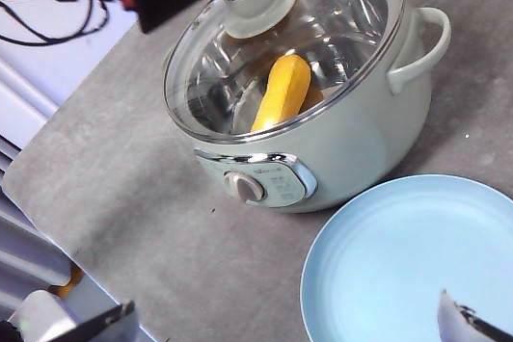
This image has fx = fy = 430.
### Along the direction of approach, how far does the plate at x=418, y=235 lie ahead of the tips? I need it in mm. No need to be exact. Leave out the unit.
244

### sideways move needed to align with the plate at x=418, y=235? I need it in mm. No need to be exact. Leave out the unit. Positive means left.
-113

